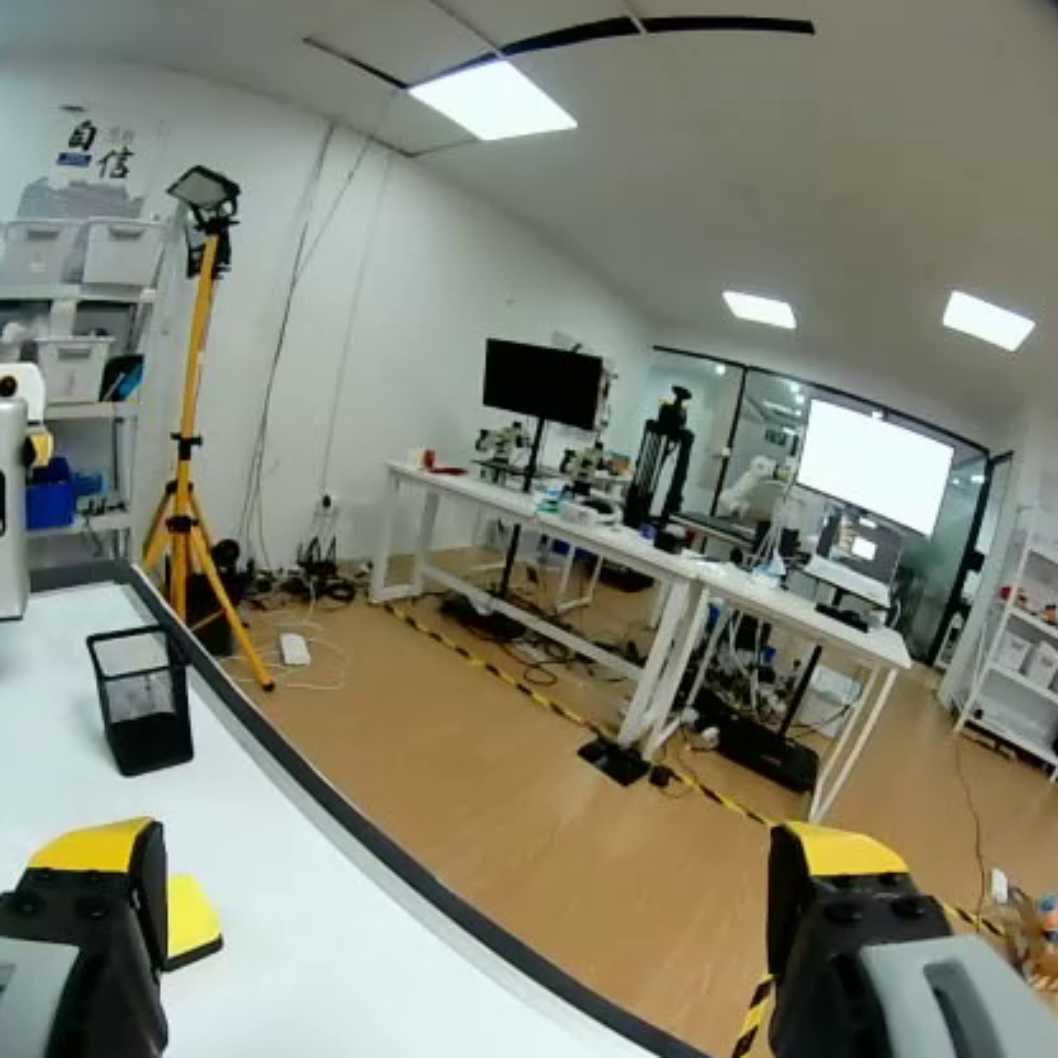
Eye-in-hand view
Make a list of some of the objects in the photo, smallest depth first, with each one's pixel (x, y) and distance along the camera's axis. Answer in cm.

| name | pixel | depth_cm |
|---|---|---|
| black mesh pen holder | [141, 672] | 33.9 |
| white plastic bin | [125, 253] | 118.6 |
| white plastic bin | [72, 370] | 128.2 |
| white projection screen | [891, 471] | 146.9 |
| yellow tripod | [176, 548] | 169.8 |
| black monitor | [535, 380] | 240.6 |

